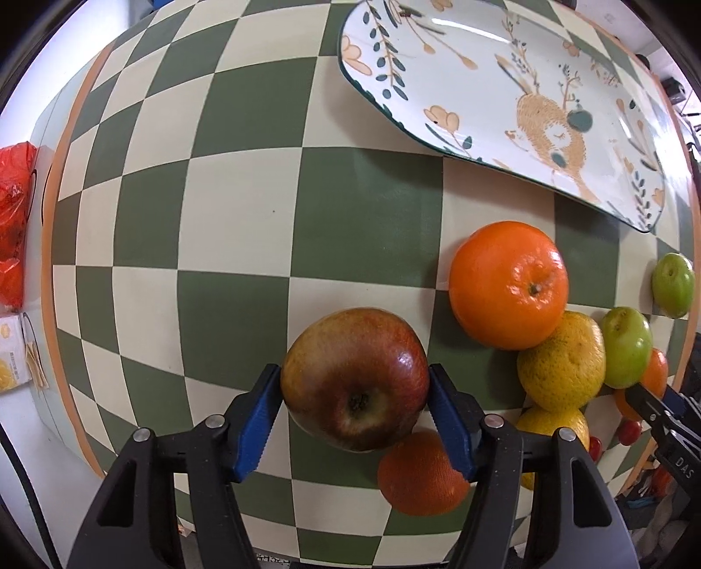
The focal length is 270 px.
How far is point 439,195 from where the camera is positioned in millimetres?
133

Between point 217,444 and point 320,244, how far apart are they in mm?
108

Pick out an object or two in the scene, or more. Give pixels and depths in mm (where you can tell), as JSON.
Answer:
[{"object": "red apple", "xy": [355, 378], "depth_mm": 89}, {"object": "red plastic bag", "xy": [15, 218]}, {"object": "yellow citrus", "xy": [560, 363], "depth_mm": 99}, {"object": "small dark tangerine", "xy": [420, 474], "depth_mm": 111}, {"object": "floral oval plate", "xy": [482, 65]}]

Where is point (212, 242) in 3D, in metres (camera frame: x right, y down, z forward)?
(-0.084, -0.033, 0.144)

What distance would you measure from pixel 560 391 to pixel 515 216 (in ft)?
0.328

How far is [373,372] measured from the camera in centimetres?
8.9

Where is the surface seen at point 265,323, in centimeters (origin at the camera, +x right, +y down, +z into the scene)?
(-5.0, 1.5, 14.8)

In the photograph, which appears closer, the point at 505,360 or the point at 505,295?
the point at 505,295

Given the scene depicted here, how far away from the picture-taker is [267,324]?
148mm

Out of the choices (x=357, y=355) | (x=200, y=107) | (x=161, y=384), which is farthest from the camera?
(x=161, y=384)

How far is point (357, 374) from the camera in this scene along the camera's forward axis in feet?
0.291

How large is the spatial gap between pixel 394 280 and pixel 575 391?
0.378 feet

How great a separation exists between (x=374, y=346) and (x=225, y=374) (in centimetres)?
11.3

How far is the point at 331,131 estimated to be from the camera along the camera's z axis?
13.1cm

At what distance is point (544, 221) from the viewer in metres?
0.131

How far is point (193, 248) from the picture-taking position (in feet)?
0.475

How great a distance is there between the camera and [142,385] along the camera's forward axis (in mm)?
163

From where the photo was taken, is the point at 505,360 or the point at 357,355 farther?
the point at 505,360
